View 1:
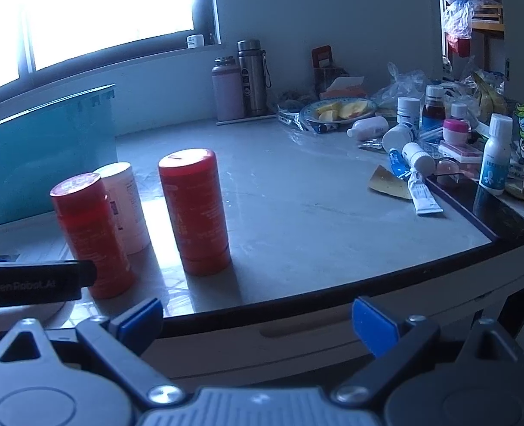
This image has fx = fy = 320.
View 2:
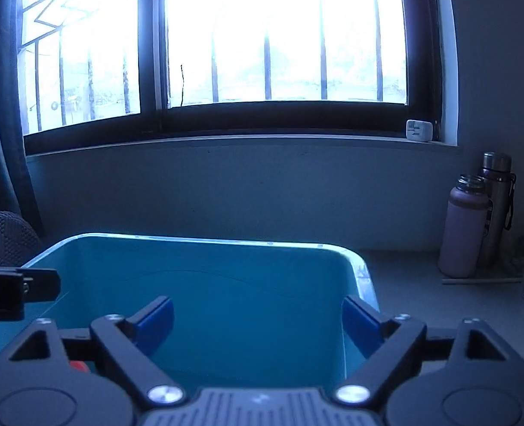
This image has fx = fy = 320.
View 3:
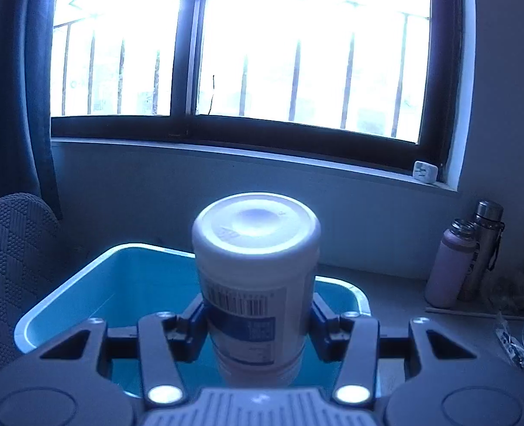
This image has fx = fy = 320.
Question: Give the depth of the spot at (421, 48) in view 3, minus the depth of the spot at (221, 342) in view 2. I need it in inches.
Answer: 15.6 inches

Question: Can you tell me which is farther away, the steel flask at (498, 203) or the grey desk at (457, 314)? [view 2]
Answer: the steel flask

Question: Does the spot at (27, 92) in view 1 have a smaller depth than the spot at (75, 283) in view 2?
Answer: no

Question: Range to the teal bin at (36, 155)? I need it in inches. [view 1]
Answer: about 15.3 inches

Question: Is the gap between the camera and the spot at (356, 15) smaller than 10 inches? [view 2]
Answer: no

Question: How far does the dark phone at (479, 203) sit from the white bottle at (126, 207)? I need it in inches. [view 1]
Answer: about 16.0 inches

